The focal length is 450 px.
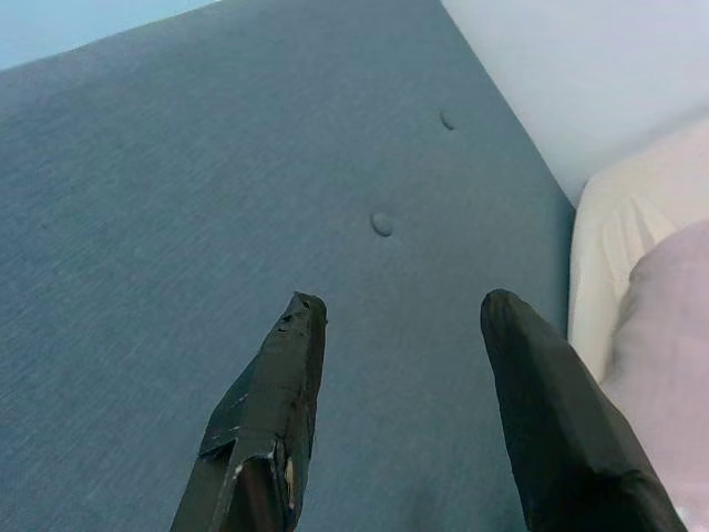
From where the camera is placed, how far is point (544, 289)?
1.761ft

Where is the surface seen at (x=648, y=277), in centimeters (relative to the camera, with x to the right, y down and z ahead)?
(33.6, 1.3, 52.1)

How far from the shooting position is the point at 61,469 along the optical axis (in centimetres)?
19.2

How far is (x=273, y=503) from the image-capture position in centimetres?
6.5

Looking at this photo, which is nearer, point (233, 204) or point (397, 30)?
point (233, 204)

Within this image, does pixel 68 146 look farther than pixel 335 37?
No

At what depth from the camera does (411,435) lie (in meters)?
0.314

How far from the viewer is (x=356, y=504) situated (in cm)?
26.7

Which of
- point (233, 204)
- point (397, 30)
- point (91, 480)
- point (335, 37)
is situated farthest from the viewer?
point (397, 30)

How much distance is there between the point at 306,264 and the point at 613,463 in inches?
10.64

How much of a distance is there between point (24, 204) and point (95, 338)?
0.078 meters

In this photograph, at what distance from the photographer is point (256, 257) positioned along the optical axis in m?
0.296

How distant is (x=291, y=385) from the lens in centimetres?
7.2

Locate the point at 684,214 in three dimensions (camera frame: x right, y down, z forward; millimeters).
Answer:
(397, -63, 547)

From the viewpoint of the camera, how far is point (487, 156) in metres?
0.582

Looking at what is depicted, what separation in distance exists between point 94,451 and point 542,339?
0.204m

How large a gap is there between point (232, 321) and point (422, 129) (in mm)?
319
